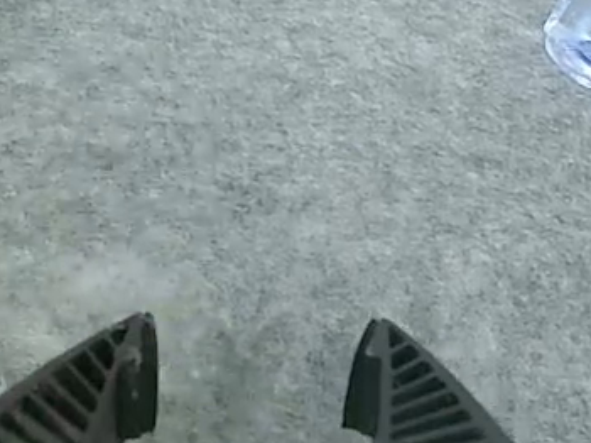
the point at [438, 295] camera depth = 227 mm
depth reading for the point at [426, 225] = 241 mm
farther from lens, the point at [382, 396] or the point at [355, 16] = the point at [355, 16]
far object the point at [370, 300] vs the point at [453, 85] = the point at [453, 85]
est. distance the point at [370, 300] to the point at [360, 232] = 23 mm
